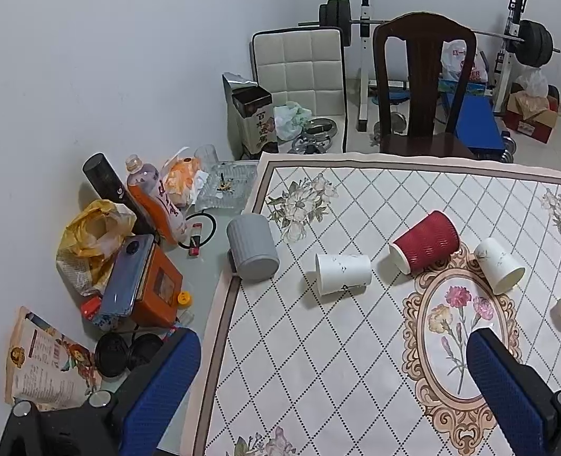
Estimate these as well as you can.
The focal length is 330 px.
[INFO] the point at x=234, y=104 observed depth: 1168 mm
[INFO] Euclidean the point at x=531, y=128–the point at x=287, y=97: 1727 mm
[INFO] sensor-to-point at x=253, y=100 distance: 1108 mm
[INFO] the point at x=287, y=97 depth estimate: 1431 mm
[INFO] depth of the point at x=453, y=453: 344 mm
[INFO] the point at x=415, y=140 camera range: 1294 mm
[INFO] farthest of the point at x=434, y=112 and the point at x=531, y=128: the point at x=531, y=128
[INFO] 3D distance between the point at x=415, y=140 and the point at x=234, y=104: 782 mm
